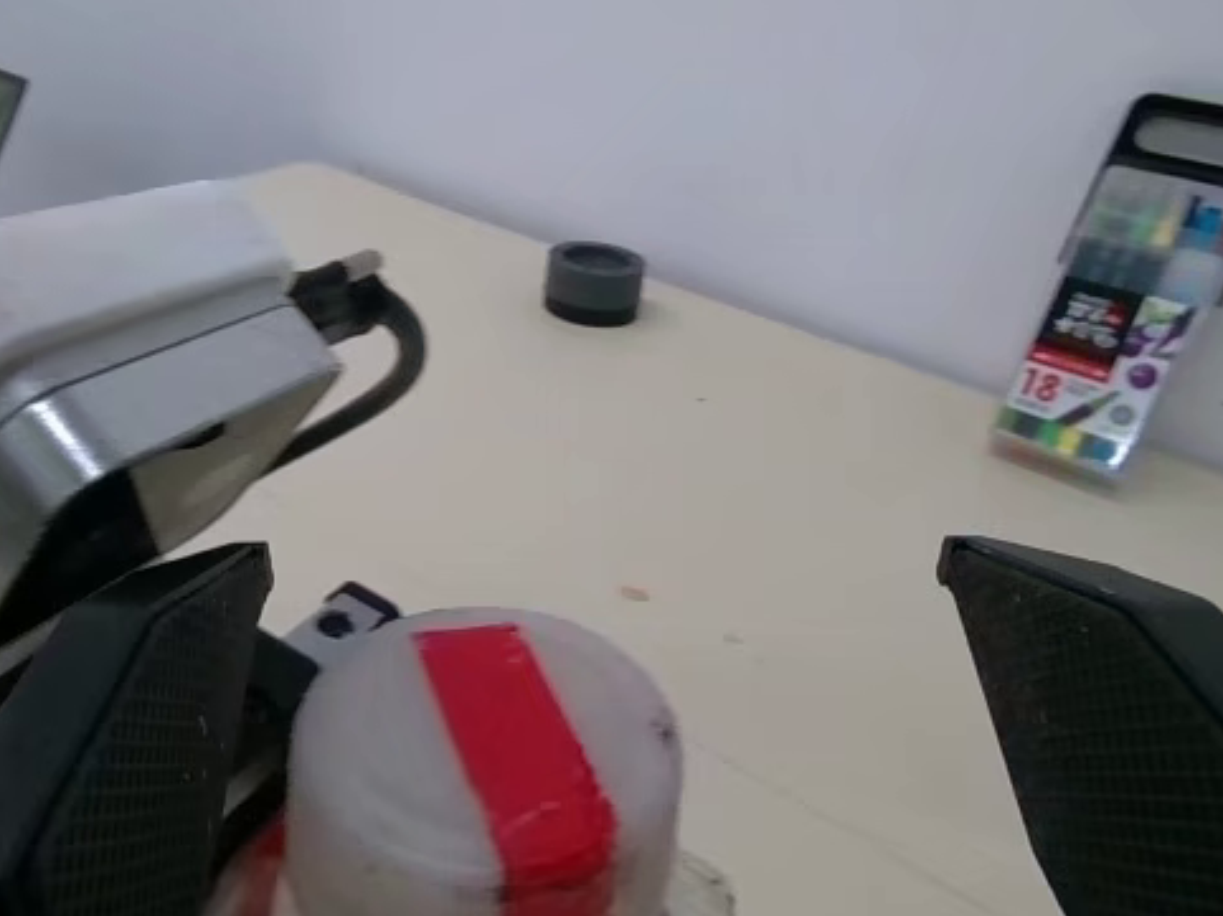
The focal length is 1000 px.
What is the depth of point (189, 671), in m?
0.080
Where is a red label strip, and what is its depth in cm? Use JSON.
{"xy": [551, 820], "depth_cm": 8.6}
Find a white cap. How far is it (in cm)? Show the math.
Location: (488, 759)
Endpoints: (289, 801), (673, 839)
Size in pixels = √((673 - 289)² + (839 - 801)²) = 386 px
True size ≈ 3.6 cm
Depth = focal length · true size / size in pixels = 1000 · 3.6 / 386 = 9.3 cm
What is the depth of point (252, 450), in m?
0.117
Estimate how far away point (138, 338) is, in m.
0.098
